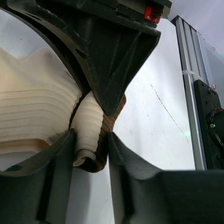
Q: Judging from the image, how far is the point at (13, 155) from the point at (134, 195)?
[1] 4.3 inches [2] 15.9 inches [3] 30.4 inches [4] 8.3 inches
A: 1
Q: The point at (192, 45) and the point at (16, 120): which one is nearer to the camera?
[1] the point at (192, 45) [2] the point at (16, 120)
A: 2
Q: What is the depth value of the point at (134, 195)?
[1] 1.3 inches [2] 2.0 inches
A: 2
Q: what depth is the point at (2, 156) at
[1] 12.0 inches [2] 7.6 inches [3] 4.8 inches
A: 3
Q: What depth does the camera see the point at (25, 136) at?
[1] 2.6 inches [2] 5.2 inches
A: 2
